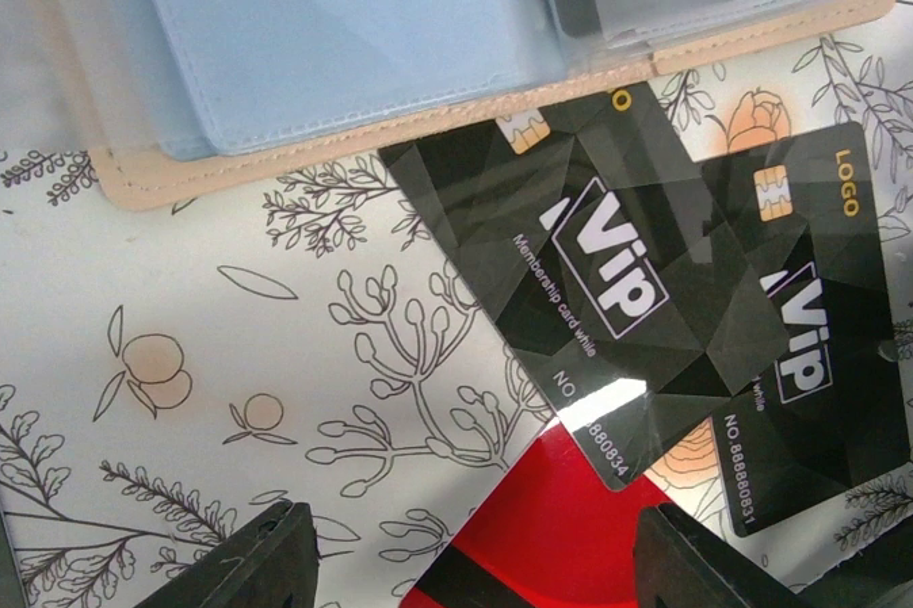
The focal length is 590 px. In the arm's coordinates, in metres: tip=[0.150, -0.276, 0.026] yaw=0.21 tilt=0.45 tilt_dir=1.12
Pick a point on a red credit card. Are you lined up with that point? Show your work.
Red credit card: at (526, 585)
Where the gripper would land: (448, 490)
Gap right in the image: about 0.017 m
Gap up in the image: about -0.023 m
Image right, in the arm's axes = (cos(yaw), sin(yaw)) = (cos(0.21), sin(0.21)) = (0.978, 0.208)
Image up, in the arm's axes = (-sin(yaw), cos(yaw)) = (-0.208, 0.978)
Move = gap right * image right + gap up * image up = 0.017 * (0.978, 0.208) + (-0.023) * (-0.208, 0.978) = (0.021, -0.019) m
Goal = tip + move = (0.150, -0.276) + (0.021, -0.019) = (0.171, -0.295) m
Distance to move = sqrt(0.021^2 + (-0.019)^2) = 0.028 m
Lined up (within 0.02 m)? 0.028 >= 0.02, so no
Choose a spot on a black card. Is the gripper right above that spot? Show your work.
Black card: at (813, 427)
Where the gripper would land: (448, 490)
Gap right in the image: about 0.088 m
Gap up in the image: about 0.005 m
Image right, in the arm's axes = (cos(yaw), sin(yaw)) = (cos(0.21), sin(0.21)) = (0.978, 0.208)
Image up, in the arm's axes = (-sin(yaw), cos(yaw)) = (-0.208, 0.978)
Move = gap right * image right + gap up * image up = 0.088 * (0.978, 0.208) + 0.005 * (-0.208, 0.978) = (0.085, 0.023) m
Goal = tip + move = (0.150, -0.276) + (0.085, 0.023) = (0.235, -0.253) m
Distance to move = sqrt(0.085^2 + 0.023^2) = 0.088 m
Lined up (within 0.02 m)? 0.088 >= 0.02, so no
